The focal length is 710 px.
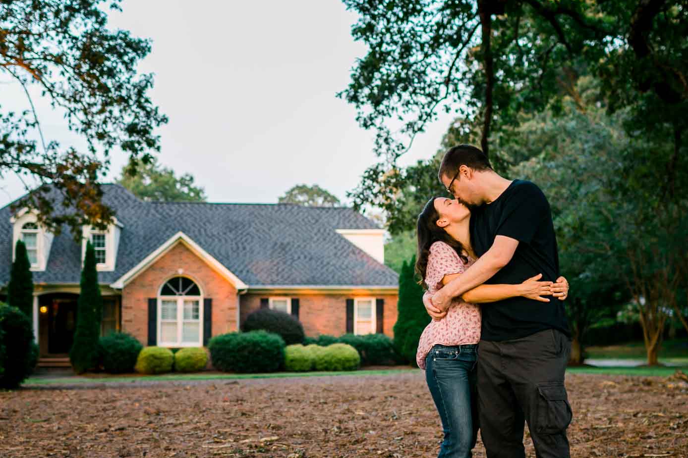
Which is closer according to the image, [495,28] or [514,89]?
[495,28]

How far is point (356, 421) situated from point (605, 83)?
24.8ft

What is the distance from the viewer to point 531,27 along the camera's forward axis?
47.6ft

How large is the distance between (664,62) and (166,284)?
17.4 metres

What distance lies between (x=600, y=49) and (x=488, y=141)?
8.45ft

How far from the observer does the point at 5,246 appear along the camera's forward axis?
25481 millimetres

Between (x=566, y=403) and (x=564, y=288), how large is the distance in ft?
1.82

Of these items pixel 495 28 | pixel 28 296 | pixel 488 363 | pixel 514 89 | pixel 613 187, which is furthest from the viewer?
pixel 28 296

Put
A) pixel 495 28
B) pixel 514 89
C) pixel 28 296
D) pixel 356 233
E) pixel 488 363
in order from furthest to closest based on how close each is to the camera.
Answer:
pixel 356 233, pixel 28 296, pixel 514 89, pixel 495 28, pixel 488 363

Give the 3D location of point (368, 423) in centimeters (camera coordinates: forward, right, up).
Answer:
(754, 26, -209)

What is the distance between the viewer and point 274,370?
21.1 metres

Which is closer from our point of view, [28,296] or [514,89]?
[514,89]

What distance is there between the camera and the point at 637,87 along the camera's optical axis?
10819 millimetres

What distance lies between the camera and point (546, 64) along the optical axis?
1345 centimetres

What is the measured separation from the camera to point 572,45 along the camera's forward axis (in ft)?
41.2

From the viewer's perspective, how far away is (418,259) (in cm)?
376

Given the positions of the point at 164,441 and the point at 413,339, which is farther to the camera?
the point at 413,339

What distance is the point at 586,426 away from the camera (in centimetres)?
692

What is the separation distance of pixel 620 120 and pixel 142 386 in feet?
53.3

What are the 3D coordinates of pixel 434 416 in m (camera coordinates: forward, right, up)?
(7.85, 1.01, -2.09)

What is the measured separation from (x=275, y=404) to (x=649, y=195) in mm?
10042

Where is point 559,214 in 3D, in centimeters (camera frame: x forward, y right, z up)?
(2217, 658, 42)

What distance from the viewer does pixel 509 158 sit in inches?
1316
